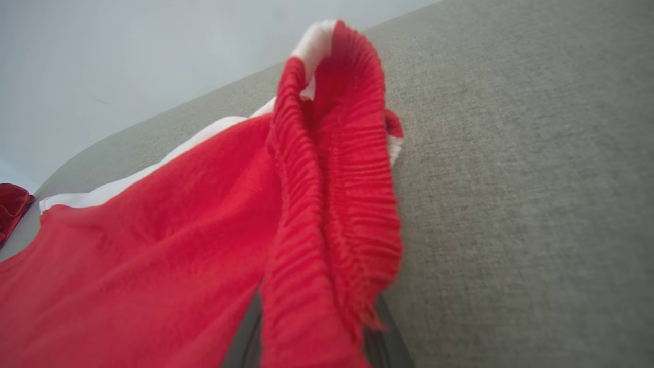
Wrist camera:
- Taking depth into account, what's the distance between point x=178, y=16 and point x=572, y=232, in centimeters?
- 50.6 centimeters
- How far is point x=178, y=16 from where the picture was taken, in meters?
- 0.362 meters
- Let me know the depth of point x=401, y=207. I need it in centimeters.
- 9.0 centimeters
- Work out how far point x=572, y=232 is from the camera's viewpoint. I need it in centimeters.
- 6.8 centimeters
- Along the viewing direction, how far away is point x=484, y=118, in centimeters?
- 10.1 centimeters
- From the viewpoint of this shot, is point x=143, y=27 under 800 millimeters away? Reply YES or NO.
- YES
